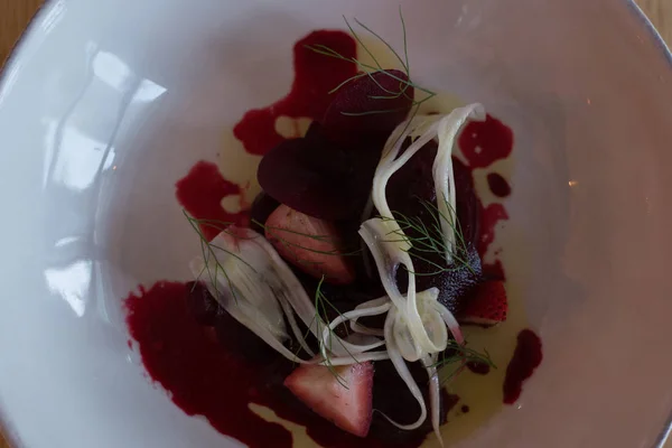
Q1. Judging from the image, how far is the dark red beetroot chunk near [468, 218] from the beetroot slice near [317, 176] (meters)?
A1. 0.050

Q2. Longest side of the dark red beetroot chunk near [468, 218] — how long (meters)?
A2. 0.049

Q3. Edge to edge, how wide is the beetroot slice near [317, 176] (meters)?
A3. 0.028

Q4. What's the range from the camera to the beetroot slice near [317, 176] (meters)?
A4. 0.251

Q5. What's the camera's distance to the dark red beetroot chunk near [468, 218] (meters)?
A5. 0.261

